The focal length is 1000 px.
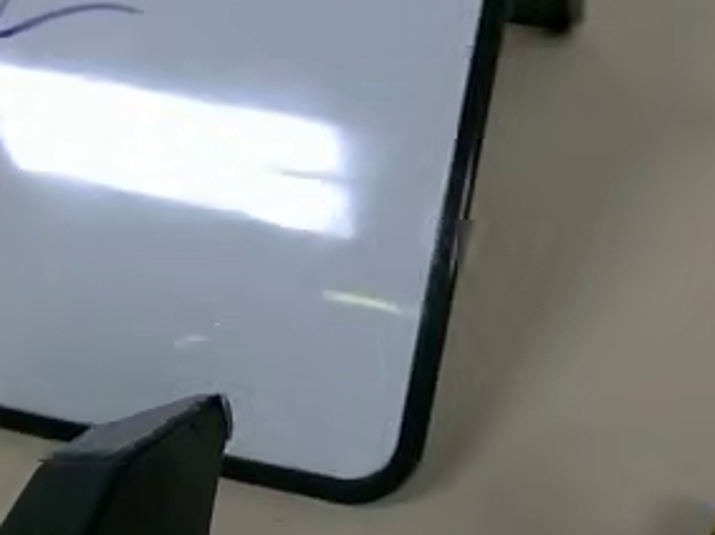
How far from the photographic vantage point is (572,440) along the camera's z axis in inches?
7.95

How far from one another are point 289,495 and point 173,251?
5.5cm

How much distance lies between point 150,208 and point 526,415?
8.9cm

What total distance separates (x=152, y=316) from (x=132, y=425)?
11.6 centimetres

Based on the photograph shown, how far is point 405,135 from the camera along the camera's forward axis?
0.201 m

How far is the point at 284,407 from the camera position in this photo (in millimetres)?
200

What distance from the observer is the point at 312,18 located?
20.7 cm

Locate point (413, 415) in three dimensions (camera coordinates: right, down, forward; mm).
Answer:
(11, 29, 196)

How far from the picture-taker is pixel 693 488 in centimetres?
19.2

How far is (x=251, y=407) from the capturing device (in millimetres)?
202

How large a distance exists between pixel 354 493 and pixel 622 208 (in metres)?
0.101

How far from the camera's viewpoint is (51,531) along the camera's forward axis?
7.1 cm

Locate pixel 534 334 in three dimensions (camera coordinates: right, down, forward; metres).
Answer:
(0.040, 0.015, 0.220)

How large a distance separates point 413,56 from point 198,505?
0.415 ft

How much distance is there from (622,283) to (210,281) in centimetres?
9.3

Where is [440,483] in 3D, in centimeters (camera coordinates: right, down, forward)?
(1.7, 4.4, 19.8)

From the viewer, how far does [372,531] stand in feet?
0.629

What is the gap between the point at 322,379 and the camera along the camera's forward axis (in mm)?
200
